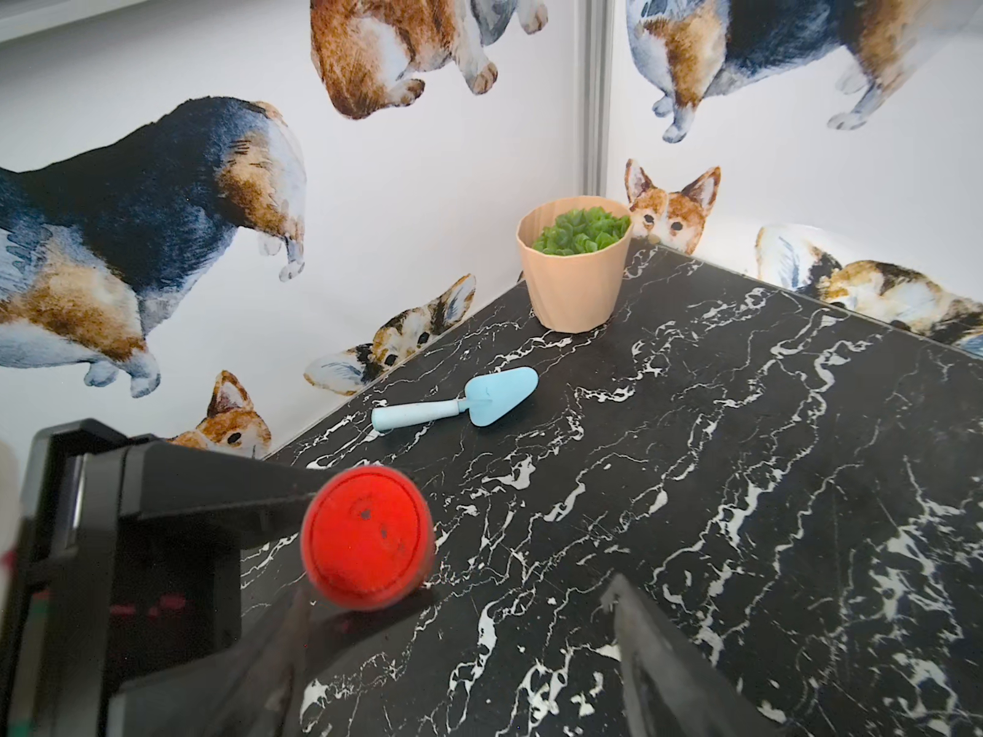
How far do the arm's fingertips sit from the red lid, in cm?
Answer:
about 2.7 cm
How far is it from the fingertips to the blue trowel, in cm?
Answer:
about 39.6 cm
